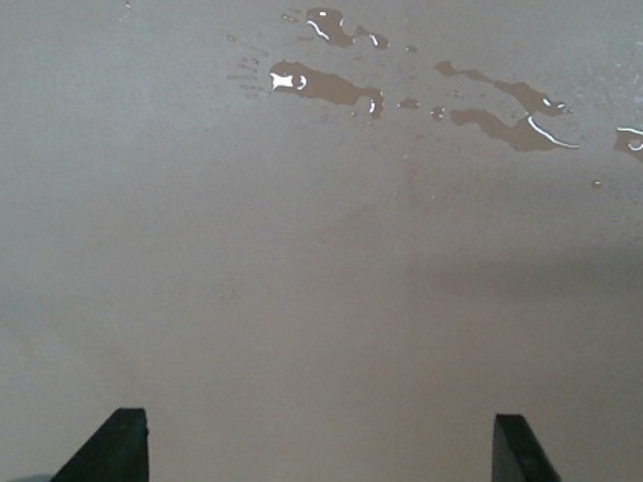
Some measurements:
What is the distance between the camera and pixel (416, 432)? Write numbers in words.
Sixty-five centimetres
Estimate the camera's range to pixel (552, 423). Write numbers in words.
Sixty-four centimetres
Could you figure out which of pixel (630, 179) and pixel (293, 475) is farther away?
Pixel (293, 475)
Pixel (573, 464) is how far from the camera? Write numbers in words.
Sixty-five centimetres
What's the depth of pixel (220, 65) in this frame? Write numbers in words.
Fifty-nine centimetres
